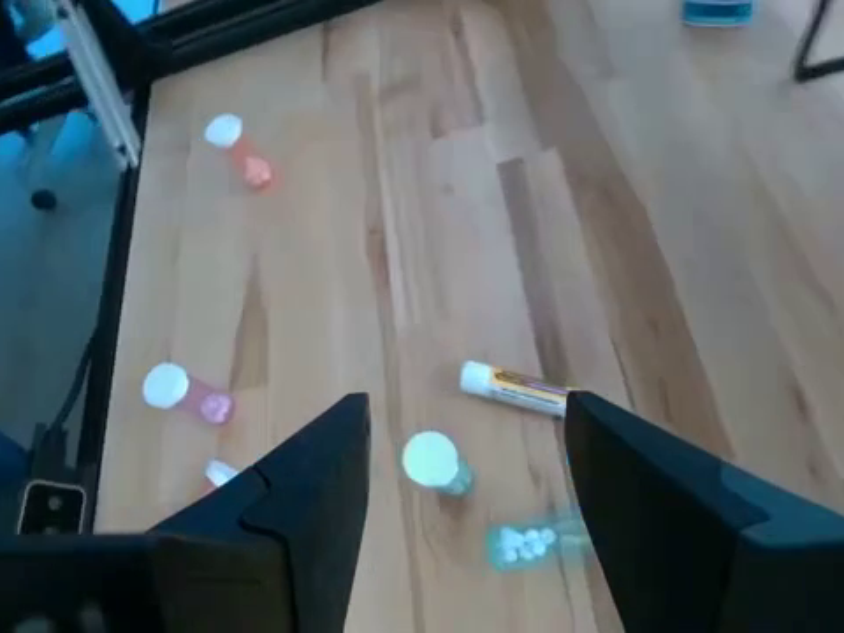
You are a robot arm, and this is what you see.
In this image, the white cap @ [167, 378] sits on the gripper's left.
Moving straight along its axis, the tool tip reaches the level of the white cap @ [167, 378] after 20.9 centimetres.
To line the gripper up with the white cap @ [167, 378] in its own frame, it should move 16.4 centimetres to the left and 9.9 centimetres down.
